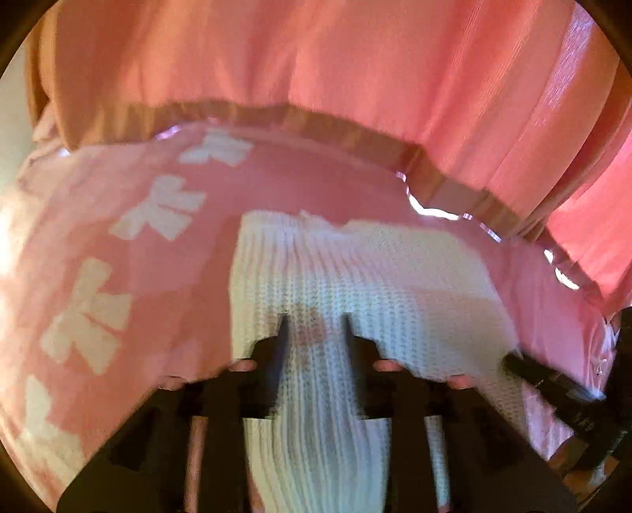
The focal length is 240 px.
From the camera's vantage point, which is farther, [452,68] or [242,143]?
[242,143]

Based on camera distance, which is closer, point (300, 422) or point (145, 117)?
point (300, 422)

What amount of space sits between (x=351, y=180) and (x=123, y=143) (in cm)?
37.8

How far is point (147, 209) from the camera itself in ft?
0.720

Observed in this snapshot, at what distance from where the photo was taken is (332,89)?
272 mm

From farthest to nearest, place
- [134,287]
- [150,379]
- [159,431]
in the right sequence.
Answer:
[134,287]
[150,379]
[159,431]

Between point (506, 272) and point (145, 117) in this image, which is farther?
point (506, 272)

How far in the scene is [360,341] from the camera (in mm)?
91

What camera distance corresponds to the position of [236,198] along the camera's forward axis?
26.5 cm

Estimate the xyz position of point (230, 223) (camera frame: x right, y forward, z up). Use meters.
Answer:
(-0.090, 0.241, 0.035)

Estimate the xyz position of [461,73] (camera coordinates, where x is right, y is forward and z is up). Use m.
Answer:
(0.203, 0.218, 0.255)

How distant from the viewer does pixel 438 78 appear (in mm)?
238

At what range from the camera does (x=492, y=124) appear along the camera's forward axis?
0.735ft

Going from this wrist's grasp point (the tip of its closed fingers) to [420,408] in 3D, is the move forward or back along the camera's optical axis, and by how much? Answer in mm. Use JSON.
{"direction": "back", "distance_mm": 76}

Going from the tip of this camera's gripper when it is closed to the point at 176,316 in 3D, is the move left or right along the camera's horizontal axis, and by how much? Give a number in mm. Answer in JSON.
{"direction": "left", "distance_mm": 114}

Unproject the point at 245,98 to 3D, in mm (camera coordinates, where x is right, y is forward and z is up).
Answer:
(-98, 274, 220)

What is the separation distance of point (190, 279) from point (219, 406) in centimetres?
16.1

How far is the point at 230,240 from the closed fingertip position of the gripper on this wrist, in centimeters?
14.0

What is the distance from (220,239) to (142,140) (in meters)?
0.251

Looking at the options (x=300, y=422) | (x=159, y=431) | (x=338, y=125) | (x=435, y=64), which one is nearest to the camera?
(x=159, y=431)

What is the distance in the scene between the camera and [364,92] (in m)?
0.272

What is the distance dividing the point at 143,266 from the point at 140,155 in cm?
20.4

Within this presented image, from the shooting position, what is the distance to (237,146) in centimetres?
32.7

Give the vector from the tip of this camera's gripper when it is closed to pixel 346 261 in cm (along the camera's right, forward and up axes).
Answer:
(2.5, 6.8, 3.1)

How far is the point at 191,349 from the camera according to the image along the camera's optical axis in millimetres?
160

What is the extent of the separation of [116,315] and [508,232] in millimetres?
618
